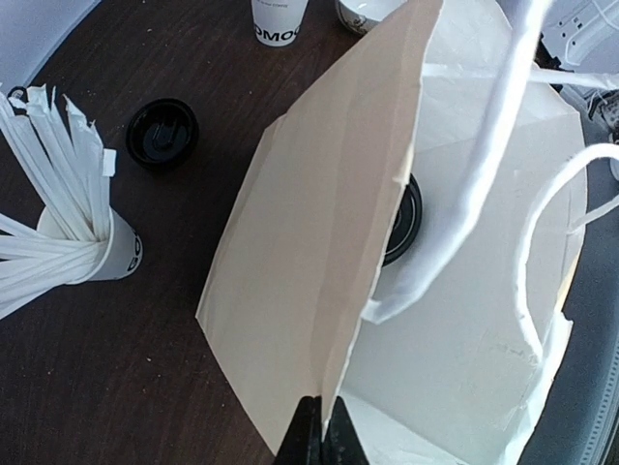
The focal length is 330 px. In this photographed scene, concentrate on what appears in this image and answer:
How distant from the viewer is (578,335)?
1.370 ft

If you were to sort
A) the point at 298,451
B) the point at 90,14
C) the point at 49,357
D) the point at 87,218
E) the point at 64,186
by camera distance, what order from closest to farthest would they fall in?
the point at 298,451 → the point at 64,186 → the point at 87,218 → the point at 49,357 → the point at 90,14

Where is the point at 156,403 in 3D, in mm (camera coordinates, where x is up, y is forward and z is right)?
(-184, 312, -186)

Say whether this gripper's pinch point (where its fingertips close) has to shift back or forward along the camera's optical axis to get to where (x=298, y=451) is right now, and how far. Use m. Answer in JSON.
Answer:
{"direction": "back", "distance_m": 0.029}

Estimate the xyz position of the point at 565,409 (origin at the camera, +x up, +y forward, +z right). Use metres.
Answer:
(-0.282, 0.392, 0.419)

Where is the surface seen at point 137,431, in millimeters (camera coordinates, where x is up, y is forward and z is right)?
(-223, 301, -213)

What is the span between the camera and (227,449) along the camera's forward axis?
12.44 inches

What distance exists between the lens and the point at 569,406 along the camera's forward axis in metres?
0.39

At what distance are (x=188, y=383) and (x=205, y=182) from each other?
0.23m

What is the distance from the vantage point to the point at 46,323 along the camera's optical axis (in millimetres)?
301

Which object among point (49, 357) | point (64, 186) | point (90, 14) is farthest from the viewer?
point (90, 14)

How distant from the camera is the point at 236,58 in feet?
1.32

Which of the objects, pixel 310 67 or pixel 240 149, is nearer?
pixel 240 149

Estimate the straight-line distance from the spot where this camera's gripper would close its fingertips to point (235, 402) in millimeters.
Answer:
283

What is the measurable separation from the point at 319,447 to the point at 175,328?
12.28 inches

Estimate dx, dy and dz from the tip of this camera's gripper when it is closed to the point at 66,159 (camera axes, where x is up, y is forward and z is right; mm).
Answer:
(112, 84, -179)

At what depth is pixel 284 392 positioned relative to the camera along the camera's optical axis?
111mm

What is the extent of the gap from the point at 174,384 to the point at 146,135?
296 mm

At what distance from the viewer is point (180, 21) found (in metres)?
0.40

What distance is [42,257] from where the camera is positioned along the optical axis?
0.20 meters

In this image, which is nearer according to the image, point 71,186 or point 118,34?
point 71,186

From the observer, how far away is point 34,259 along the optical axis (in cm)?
19.0

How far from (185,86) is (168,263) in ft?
0.78

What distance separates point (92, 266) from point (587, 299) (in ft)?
2.30

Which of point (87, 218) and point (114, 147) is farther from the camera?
point (114, 147)

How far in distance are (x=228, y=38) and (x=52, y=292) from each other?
42.6 centimetres

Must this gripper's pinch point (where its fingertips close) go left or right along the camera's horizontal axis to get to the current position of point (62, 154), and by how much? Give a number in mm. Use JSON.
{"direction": "left", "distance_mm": 176}
